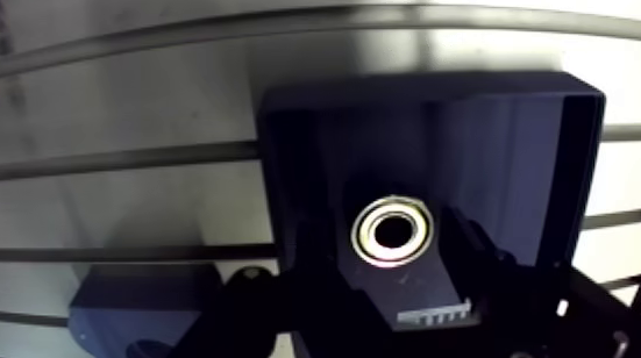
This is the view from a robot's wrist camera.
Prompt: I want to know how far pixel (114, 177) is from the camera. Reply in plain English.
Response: Maybe 0.181 metres.

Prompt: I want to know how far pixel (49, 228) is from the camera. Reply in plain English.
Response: Maybe 0.192 metres.

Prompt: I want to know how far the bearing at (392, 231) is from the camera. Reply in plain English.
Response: Maybe 0.177 metres.

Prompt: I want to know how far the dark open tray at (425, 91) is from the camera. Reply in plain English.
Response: Maybe 0.148 metres.

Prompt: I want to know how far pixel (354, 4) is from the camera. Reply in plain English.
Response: Maybe 0.151 metres.

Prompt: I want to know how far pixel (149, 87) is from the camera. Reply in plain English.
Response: Maybe 0.163 metres.

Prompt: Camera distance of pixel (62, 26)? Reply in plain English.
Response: Roughly 0.148 metres from the viewpoint.

